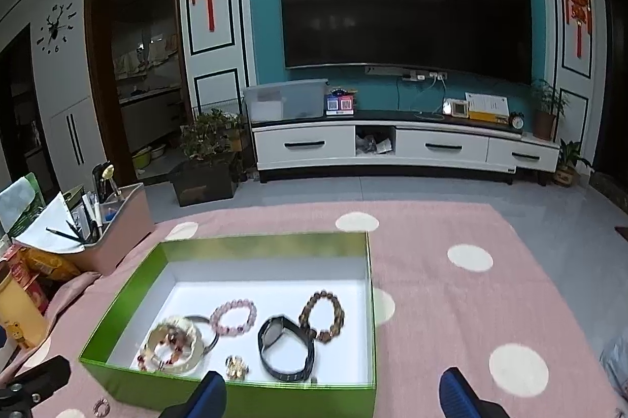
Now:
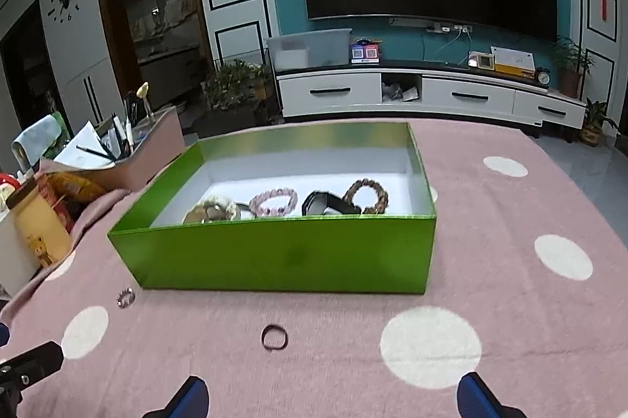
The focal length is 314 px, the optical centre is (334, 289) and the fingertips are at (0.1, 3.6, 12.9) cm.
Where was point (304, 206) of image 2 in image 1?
[261, 332]
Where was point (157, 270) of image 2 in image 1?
[126, 391]
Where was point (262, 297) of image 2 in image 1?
out of view
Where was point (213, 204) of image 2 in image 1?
[174, 326]
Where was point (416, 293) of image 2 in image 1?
out of view
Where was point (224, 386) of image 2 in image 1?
out of view
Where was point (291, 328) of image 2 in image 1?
out of view
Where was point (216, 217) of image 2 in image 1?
[177, 340]
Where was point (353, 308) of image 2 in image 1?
out of view
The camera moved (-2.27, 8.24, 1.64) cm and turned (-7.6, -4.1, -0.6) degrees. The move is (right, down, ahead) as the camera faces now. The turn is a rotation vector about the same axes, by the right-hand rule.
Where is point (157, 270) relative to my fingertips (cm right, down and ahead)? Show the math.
In image 1: (126, 391)
Lens distortion: too large to triangulate
Depth by eye ≈ 25.1 cm
Right of the camera ≈ -16.0 cm
Down from the camera ≈ -1.7 cm
From the fingertips = (right, down, depth) - fingertips = (-16.0, -1.7, 25.1) - (0.1, 3.6, 12.9) = (-16.1, -5.3, 12.2) cm
Would closing now pinch that exact spot? no
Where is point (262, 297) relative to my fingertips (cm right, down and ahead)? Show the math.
In image 1: out of view, so can't triangulate
Depth by eye ≈ 25.5 cm
Right of the camera ≈ -6.0 cm
Down from the camera ≈ 0.6 cm
From the fingertips = (right, down, depth) - fingertips = (-6.0, 0.6, 25.5) - (0.1, 3.6, 12.9) = (-6.1, -3.0, 12.6) cm
Would closing now pinch that exact spot? no
